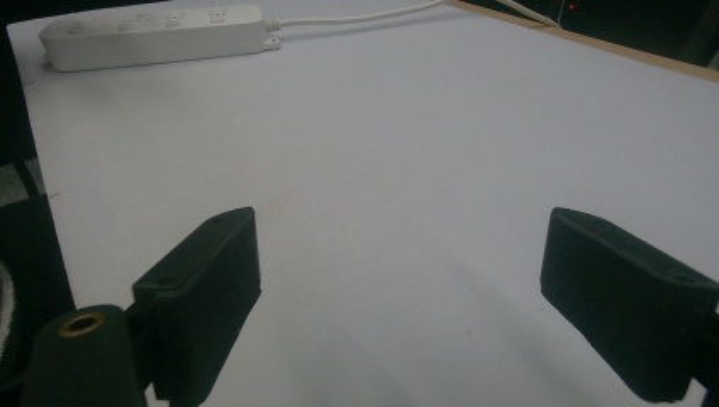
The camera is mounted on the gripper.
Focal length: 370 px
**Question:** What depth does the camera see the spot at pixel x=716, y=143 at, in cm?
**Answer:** 27.4 cm

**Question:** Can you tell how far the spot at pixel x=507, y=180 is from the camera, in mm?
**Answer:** 235 mm

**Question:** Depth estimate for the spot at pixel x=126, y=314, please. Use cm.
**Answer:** 6.3 cm

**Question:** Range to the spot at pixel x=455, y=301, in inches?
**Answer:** 6.6 in

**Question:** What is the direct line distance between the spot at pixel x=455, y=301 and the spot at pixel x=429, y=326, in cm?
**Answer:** 1.8 cm

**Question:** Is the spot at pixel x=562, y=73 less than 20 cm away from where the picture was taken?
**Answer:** no

